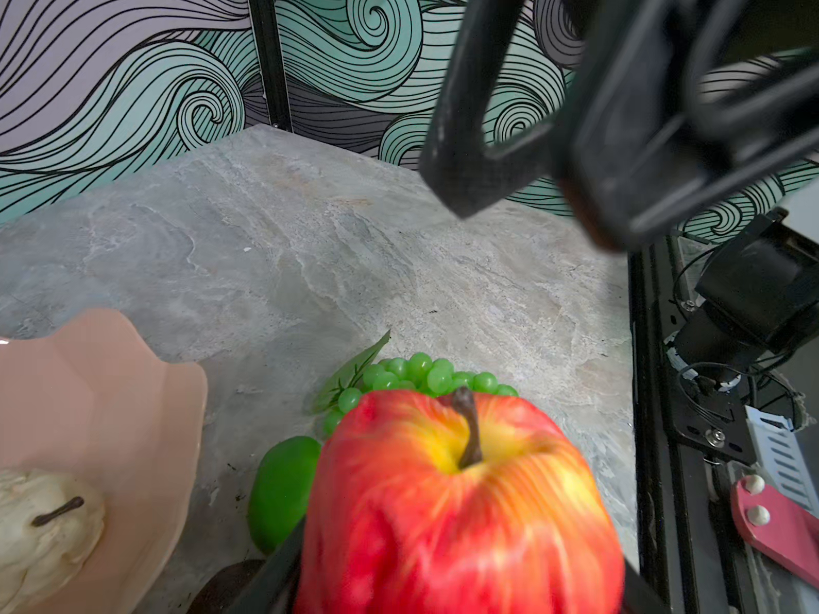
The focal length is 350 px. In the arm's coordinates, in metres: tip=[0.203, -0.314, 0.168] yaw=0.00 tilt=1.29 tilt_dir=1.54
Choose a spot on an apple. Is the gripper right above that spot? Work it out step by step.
Apple: pixel (457, 514)
Where the gripper would land: (438, 514)
Offset right in the image: about -0.002 m
Offset up in the image: about -0.015 m
Image right, in the arm's axes = (cos(yaw), sin(yaw)) = (cos(0.00), sin(0.00)) = (1.000, 0.000)
Image up, in the arm's axes = (-sin(yaw), cos(yaw)) = (0.000, 1.000)
Move = offset right * image right + offset up * image up = -0.002 * (1.000, 0.000) + (-0.015) * (0.000, 1.000) = (-0.002, -0.015) m
Target = tip + move = (0.203, -0.314) + (-0.002, -0.015) = (0.201, -0.329) m
Length of the move = sqrt((-0.002)^2 + (-0.015)^2) = 0.015 m
Lined up (within 0.02 m)? 0.015 < 0.02, so yes
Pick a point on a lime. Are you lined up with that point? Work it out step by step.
Lime: pixel (285, 473)
Where the gripper would land: (438, 514)
Offset right in the image: about -0.079 m
Offset up in the image: about 0.057 m
Image right, in the arm's axes = (cos(yaw), sin(yaw)) = (cos(0.00), sin(0.00)) = (1.000, 0.000)
Image up, in the arm's axes = (-sin(yaw), cos(yaw)) = (0.000, 1.000)
Move = offset right * image right + offset up * image up = -0.079 * (1.000, 0.000) + 0.057 * (0.000, 1.000) = (-0.079, 0.057) m
Target = tip + move = (0.203, -0.314) + (-0.079, 0.057) = (0.124, -0.257) m
Length of the move = sqrt((-0.079)^2 + 0.057^2) = 0.097 m
Lined up (within 0.02 m)? 0.097 >= 0.02, so no
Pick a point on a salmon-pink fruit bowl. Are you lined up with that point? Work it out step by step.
Salmon-pink fruit bowl: pixel (72, 402)
Where the gripper would land: (438, 514)
Offset right in the image: about -0.242 m
Offset up in the image: about 0.105 m
Image right, in the arm's axes = (cos(yaw), sin(yaw)) = (cos(0.00), sin(0.00)) = (1.000, 0.000)
Image up, in the arm's axes = (-sin(yaw), cos(yaw)) = (0.000, 1.000)
Move = offset right * image right + offset up * image up = -0.242 * (1.000, 0.000) + 0.105 * (0.000, 1.000) = (-0.242, 0.105) m
Target = tip + move = (0.203, -0.314) + (-0.242, 0.105) = (-0.039, -0.209) m
Length of the move = sqrt((-0.242)^2 + 0.105^2) = 0.264 m
Lined up (within 0.02 m)? 0.264 >= 0.02, so no
